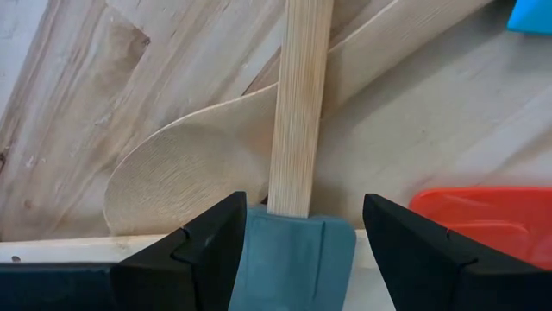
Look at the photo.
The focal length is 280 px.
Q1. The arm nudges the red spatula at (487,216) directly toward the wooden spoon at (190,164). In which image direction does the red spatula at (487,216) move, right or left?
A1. Left

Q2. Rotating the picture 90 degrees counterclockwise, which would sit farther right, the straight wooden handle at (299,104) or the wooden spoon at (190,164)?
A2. The wooden spoon

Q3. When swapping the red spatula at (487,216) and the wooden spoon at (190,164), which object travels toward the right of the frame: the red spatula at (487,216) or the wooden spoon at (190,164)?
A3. The wooden spoon

